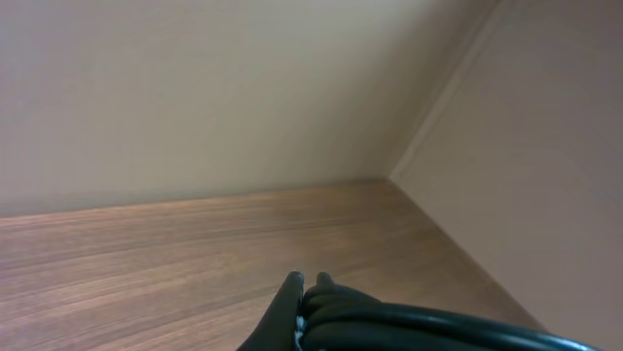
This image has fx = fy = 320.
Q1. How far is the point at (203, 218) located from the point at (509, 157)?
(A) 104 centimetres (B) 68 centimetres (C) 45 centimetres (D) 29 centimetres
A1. (B)

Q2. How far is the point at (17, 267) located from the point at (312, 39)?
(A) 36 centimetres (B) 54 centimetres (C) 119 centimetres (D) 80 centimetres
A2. (B)

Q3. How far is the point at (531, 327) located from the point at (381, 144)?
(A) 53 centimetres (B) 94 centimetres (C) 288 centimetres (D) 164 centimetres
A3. (A)

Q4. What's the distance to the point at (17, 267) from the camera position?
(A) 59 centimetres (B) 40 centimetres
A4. (B)

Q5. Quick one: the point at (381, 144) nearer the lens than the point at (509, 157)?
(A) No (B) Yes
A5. (A)

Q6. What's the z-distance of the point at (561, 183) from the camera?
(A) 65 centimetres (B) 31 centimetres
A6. (A)

